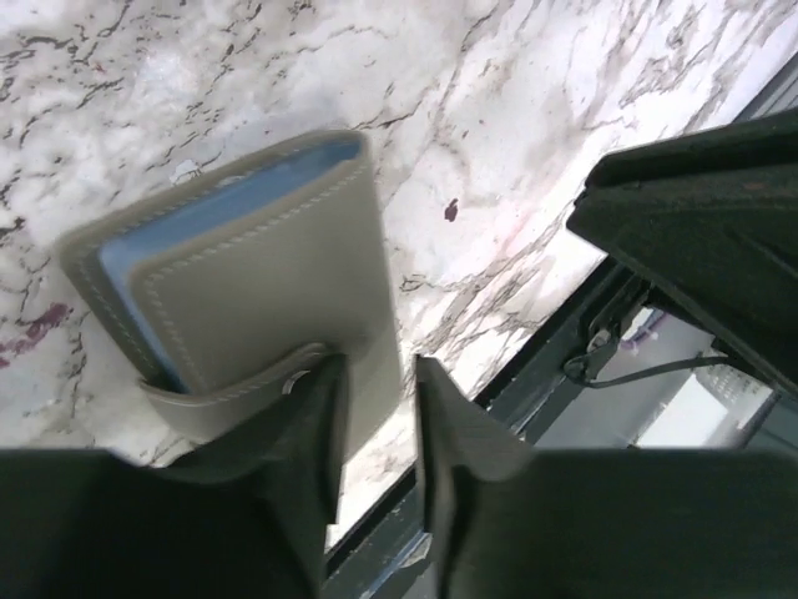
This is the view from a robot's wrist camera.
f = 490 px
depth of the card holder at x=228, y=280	10.5 cm
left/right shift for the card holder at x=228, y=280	left: 3.1 cm
